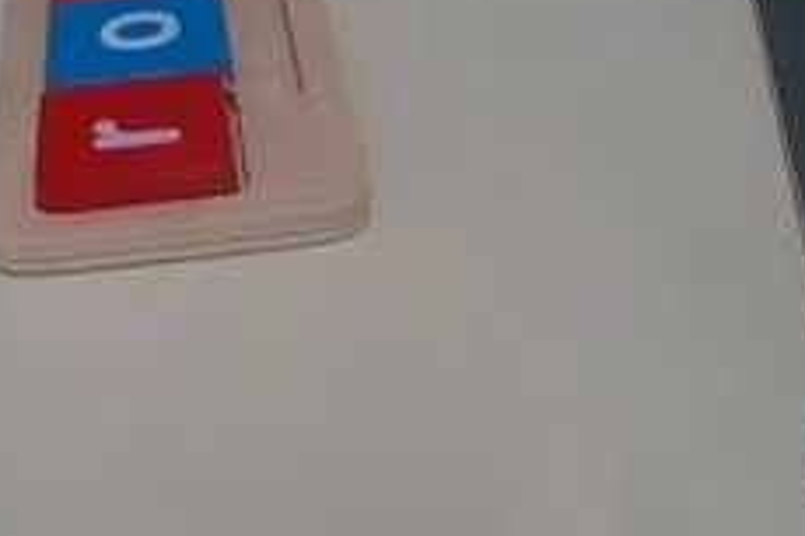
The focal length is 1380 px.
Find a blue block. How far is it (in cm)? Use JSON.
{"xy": [159, 33], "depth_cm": 25.2}
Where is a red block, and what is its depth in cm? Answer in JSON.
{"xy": [120, 145], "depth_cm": 22.7}
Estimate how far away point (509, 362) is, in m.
0.196
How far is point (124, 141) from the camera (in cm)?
22.8
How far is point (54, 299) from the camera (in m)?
0.213
